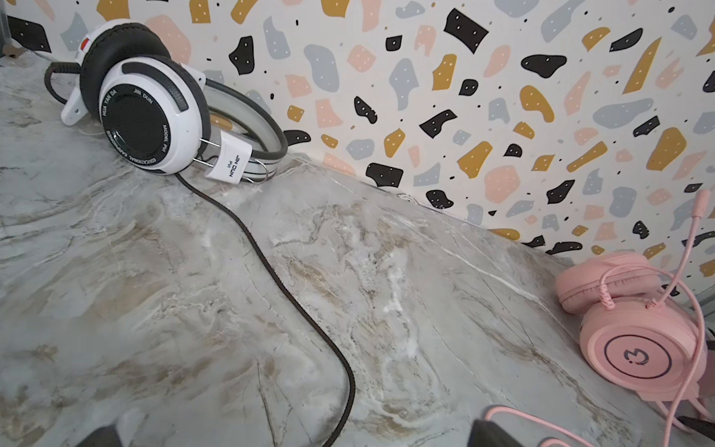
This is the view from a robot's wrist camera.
Prompt: Which would the camera see as farther away: the spot at pixel column 563, row 145 or the spot at pixel column 127, row 156?
Response: The spot at pixel column 563, row 145.

Prompt: distance from camera to the white-and-black headphones located at column 150, row 118?
Response: 0.283 metres.

Prompt: Between the spot at pixel column 401, row 167 and the white-and-black headphones located at column 150, row 118, how far is it?
Response: 0.362 metres.

Prompt: I'd like the distance from the camera to the spot at pixel column 619, row 118.
Response: 0.538 metres.

Prompt: Give me the depth of the spot at pixel column 186, row 340.
Response: 0.239 metres.

Prompt: which is deeper the spot at pixel column 4, row 276 or the spot at pixel column 64, row 127
Response: The spot at pixel column 64, row 127.

Prompt: Is distance camera to the spot at pixel column 401, row 167 smaller than 0.9 metres?
Response: Yes.

Prompt: distance the spot at pixel column 4, row 276 and the spot at pixel column 186, row 340
Response: 0.132 metres.

